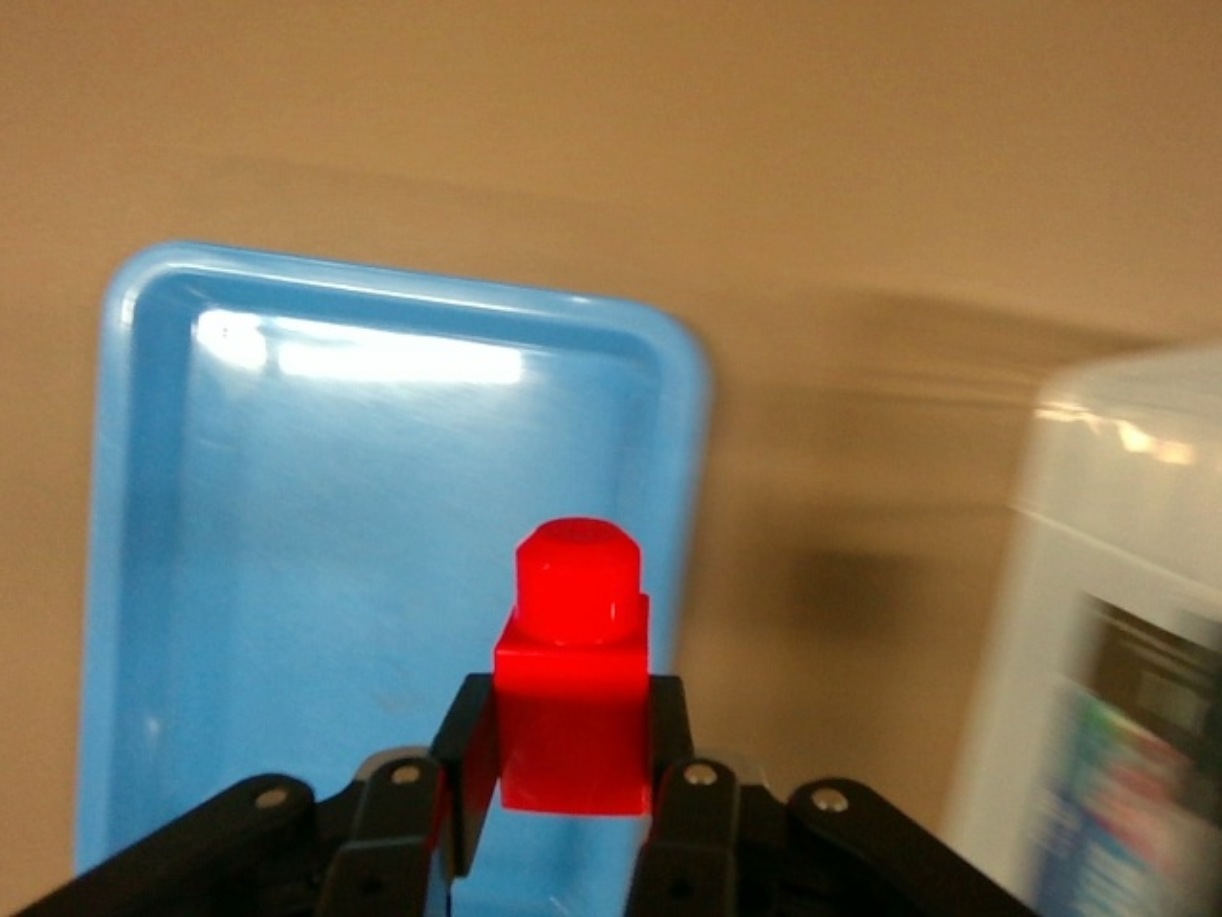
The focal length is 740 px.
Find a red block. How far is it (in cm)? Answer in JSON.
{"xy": [573, 698], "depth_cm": 14.6}
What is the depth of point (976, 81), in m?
0.336
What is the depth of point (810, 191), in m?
0.342
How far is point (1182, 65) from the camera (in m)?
0.335
